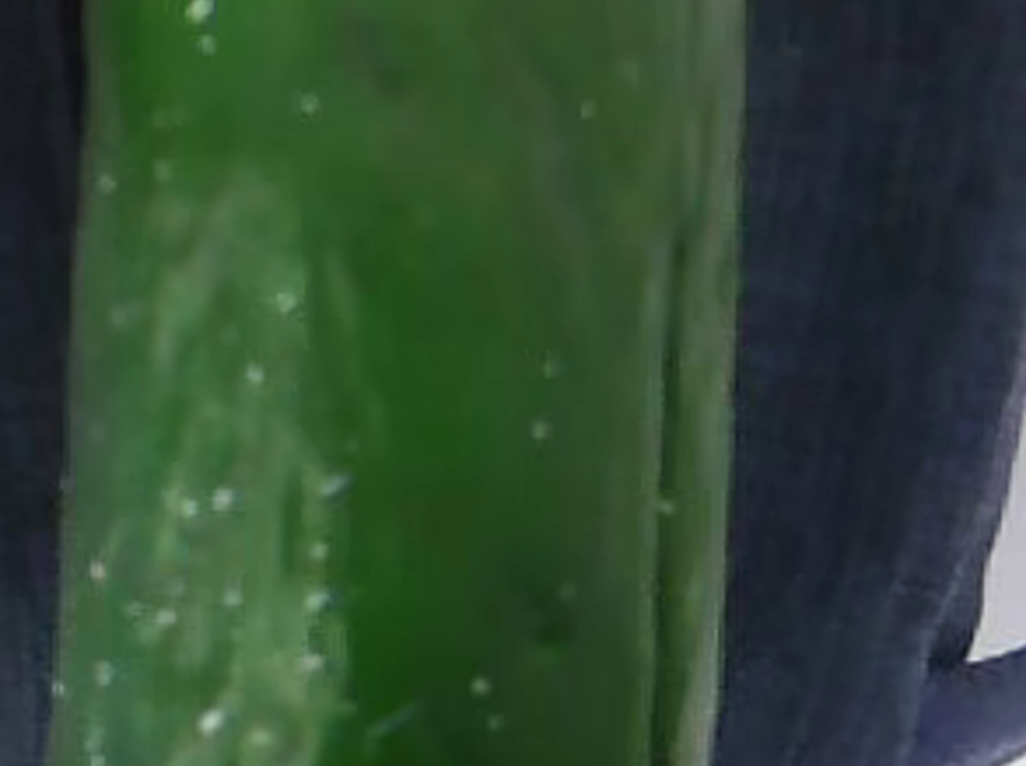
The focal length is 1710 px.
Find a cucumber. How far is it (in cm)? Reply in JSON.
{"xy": [400, 403], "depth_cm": 9.8}
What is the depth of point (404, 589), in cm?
9.7
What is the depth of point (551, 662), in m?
0.100
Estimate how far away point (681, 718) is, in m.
0.110
